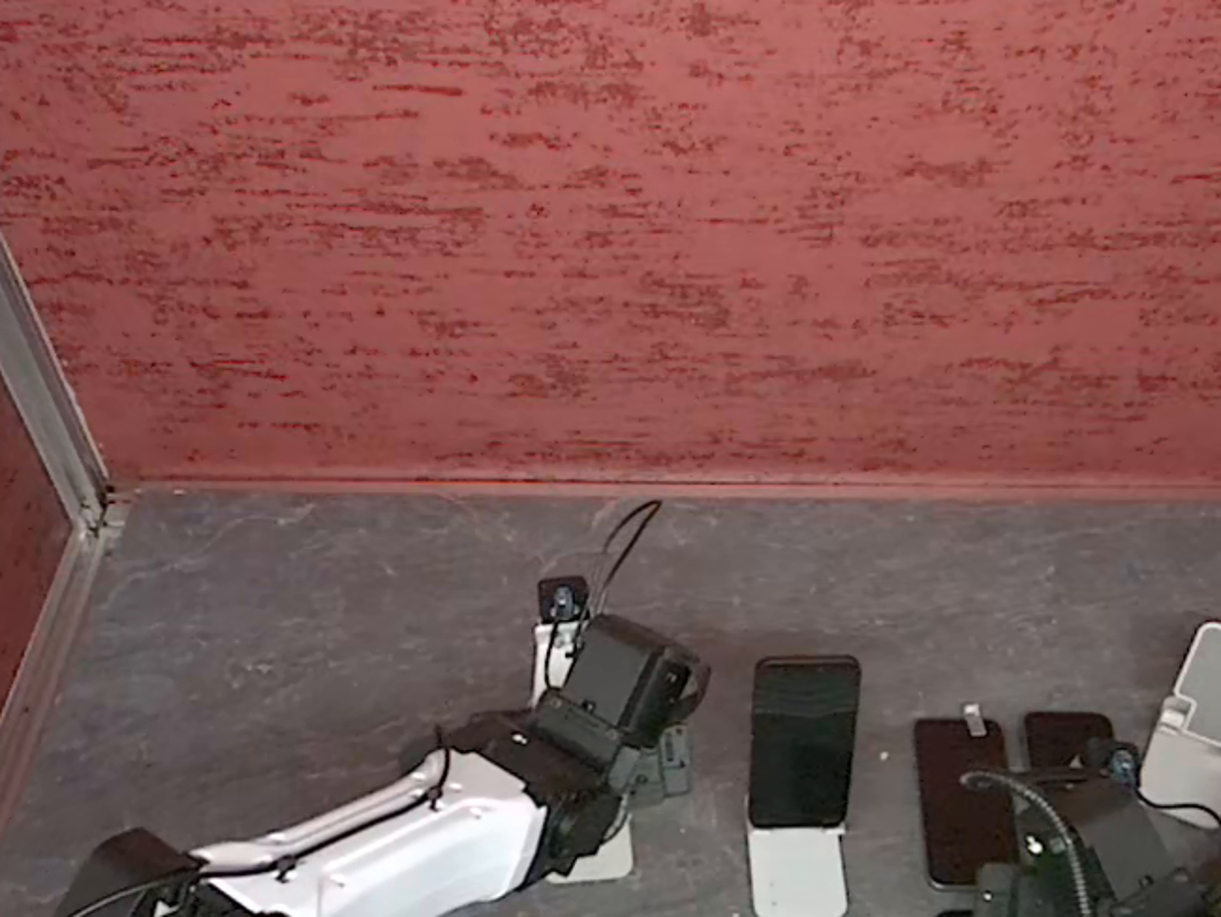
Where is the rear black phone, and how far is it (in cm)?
(801, 720), 91.8 cm
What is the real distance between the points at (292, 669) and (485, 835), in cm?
54.4
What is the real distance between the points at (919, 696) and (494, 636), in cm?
35.3
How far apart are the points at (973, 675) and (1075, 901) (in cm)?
43.4
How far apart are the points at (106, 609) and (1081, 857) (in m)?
0.841
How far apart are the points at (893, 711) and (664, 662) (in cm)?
39.3
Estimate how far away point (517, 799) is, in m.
0.646
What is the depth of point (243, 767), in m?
1.057
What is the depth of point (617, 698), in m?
0.728
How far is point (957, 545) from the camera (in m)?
1.203
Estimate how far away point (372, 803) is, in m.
0.599
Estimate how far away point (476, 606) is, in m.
1.151
